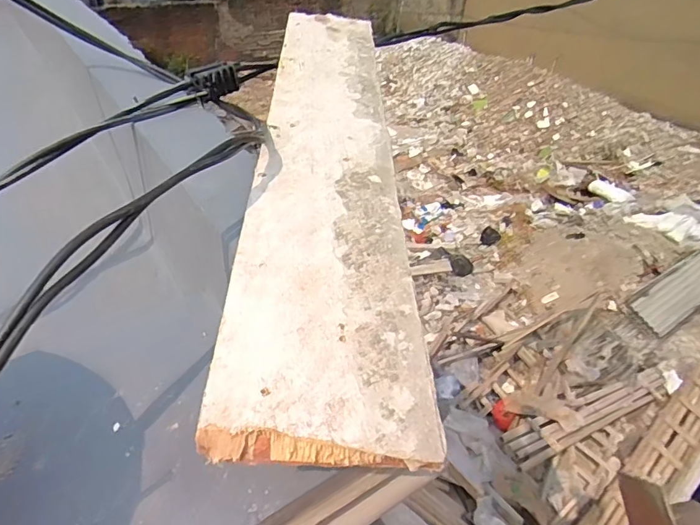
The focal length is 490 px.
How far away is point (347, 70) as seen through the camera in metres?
0.67

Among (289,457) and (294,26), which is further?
(294,26)

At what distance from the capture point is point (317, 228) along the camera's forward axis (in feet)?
1.36

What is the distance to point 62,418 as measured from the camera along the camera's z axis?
36.2 centimetres

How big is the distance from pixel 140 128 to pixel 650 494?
1.870ft

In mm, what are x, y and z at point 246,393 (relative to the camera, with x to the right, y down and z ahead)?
(-61, 77, 288)

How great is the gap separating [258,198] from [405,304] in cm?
16.6

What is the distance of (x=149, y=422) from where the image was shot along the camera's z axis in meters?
0.36

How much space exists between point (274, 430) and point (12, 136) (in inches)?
36.99

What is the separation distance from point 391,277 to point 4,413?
12.06 inches

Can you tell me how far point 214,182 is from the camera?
0.46 meters

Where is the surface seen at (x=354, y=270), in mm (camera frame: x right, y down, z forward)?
(4, 6, 381)

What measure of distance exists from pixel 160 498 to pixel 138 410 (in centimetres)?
7.6

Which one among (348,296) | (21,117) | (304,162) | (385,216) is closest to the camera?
(348,296)

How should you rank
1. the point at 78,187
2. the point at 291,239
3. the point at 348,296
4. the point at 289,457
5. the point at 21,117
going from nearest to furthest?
the point at 289,457, the point at 348,296, the point at 291,239, the point at 78,187, the point at 21,117

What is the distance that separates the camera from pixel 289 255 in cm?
38.3

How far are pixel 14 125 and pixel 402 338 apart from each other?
3.130ft

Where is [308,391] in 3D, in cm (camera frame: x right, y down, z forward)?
(-2.5, 7.8, 29.7)

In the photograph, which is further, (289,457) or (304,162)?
(304,162)

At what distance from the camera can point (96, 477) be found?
1.083 feet

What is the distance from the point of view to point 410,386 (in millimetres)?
309

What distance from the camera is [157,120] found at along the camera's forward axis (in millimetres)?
568

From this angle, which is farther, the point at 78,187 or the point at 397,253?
the point at 78,187
